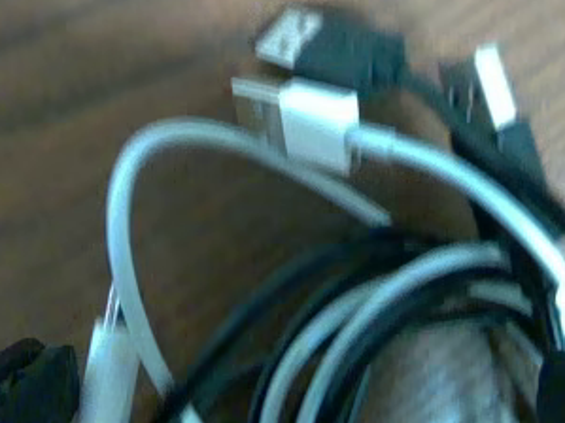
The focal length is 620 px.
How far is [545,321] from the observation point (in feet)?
0.32

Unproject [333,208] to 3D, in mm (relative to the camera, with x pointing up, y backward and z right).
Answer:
(1, -125, 10)

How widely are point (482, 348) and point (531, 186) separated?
4.7cm

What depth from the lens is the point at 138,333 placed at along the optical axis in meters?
0.12

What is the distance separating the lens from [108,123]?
12.3 cm

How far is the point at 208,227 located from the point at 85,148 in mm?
29

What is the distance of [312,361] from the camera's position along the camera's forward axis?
113 millimetres

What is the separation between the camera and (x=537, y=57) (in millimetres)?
128

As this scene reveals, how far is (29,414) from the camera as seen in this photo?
83 millimetres

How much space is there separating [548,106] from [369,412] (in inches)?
2.92

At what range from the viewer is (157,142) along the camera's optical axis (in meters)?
0.12

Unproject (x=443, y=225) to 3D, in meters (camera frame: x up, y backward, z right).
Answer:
(-0.003, -0.126, 0.033)

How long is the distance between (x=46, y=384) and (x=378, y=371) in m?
0.06

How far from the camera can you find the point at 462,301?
0.379ft

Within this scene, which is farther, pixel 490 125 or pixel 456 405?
pixel 456 405

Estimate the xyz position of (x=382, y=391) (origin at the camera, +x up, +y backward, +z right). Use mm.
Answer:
(-36, -124, 20)

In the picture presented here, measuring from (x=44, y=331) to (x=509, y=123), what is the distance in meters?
0.09

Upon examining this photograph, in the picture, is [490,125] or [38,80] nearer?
[490,125]

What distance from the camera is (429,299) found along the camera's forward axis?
10.6 centimetres
